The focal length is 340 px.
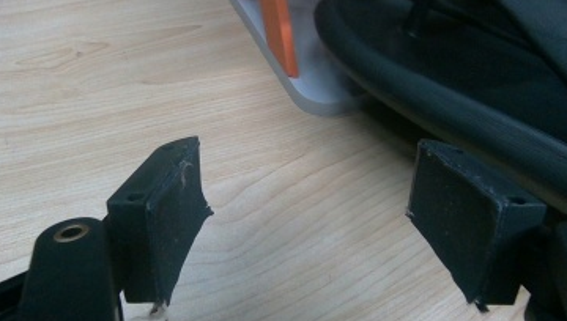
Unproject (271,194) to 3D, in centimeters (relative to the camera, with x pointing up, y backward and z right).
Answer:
(-1.9, -19.2, -0.7)

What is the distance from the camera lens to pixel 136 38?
258mm

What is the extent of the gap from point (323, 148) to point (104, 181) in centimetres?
12.8

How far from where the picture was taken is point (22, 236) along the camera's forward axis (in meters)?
0.166

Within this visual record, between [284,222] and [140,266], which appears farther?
[284,222]

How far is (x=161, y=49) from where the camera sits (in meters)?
0.253

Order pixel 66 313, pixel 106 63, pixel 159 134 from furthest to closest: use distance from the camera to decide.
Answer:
pixel 106 63
pixel 159 134
pixel 66 313

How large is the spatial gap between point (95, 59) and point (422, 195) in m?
0.242

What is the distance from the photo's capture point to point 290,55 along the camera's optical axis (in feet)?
0.742

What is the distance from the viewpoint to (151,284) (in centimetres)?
7.2

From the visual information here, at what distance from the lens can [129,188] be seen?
74 millimetres

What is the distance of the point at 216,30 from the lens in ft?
0.892

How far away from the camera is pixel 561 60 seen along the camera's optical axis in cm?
12.4

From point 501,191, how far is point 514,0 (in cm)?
10.2

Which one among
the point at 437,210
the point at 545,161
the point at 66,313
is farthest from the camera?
the point at 545,161

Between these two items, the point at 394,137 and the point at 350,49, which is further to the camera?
the point at 394,137

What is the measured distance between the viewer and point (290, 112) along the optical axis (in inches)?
8.97

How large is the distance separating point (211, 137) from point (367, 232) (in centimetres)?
10.7

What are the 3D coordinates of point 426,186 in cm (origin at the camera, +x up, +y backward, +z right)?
(-0.7, -9.8, 4.0)

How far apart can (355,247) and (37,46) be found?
0.263 meters

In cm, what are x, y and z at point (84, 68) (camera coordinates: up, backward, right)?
(6.5, -23.5, -14.1)

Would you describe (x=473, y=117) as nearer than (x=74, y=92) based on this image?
Yes

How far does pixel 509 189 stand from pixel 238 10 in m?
0.262
